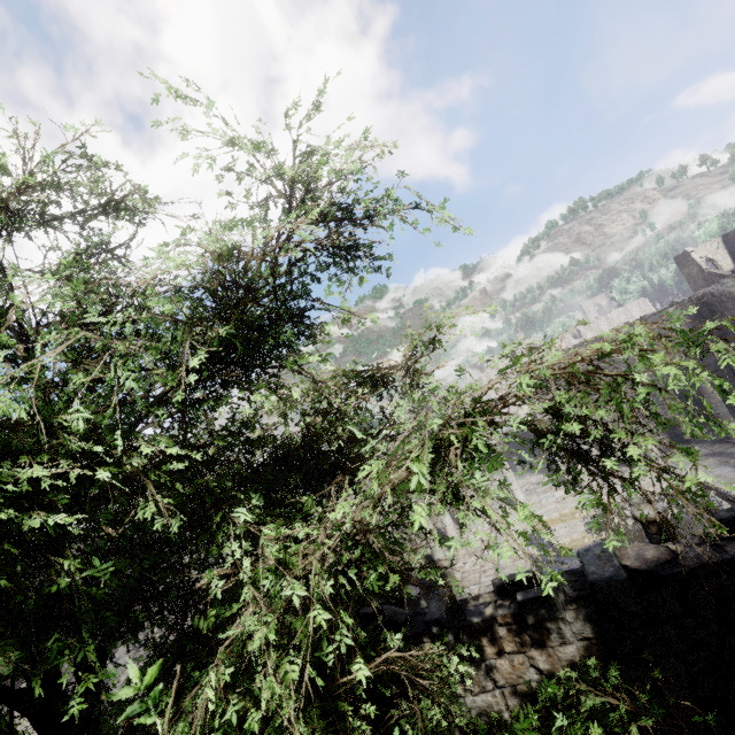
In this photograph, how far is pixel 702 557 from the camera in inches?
184

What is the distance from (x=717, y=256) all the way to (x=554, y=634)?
50.6 meters

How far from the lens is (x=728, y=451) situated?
668 inches

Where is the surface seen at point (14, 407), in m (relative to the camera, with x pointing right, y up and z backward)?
(-1.96, -0.22, -2.04)

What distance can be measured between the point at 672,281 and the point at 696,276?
4265 cm

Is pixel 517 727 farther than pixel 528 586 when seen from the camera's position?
No

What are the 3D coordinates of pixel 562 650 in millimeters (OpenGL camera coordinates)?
(2682, -3900, -5062)

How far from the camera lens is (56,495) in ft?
7.13

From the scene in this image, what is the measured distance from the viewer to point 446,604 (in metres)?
5.79

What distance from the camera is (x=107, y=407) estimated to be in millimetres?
2725

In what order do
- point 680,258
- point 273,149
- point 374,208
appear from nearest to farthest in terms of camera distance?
1. point 273,149
2. point 374,208
3. point 680,258

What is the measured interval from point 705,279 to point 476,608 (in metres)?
46.5

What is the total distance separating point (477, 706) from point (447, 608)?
52.8 inches

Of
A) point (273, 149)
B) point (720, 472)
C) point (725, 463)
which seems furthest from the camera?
point (725, 463)

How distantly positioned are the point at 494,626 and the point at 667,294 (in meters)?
89.6

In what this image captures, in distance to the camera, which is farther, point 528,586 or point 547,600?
point 528,586

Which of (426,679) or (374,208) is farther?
(426,679)

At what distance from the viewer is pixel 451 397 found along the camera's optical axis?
14.2 ft

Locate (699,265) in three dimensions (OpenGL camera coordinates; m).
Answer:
(33.36, 10.20, -36.88)

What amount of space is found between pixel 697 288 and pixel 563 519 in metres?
35.8

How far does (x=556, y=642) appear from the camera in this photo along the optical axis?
200 inches

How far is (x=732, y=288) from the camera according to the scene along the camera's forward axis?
17.5 meters

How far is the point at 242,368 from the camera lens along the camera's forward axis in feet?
12.4
